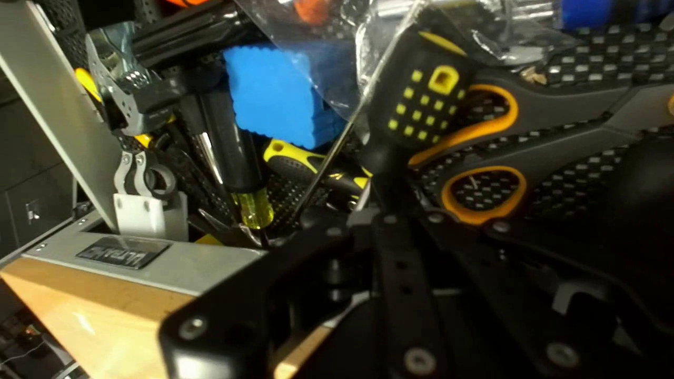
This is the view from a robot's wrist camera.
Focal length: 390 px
Comparing how far the screwdriver at 415,108 and the spot at pixel 456,208 are from the camera, the farther is the spot at pixel 456,208.
Comparing how far the spot at pixel 474,112 and the spot at pixel 545,98 are from the camera, the farther is the spot at pixel 474,112.
Comparing how far the spot at pixel 182,50 and the spot at pixel 273,358 are from the camera, the farther is the spot at pixel 182,50.
Between the screwdriver at 415,108 and the spot at pixel 383,277, the distance is 9 cm.
As the crow flies, the spot at pixel 474,112 to the spot at pixel 182,50 is 18 cm.
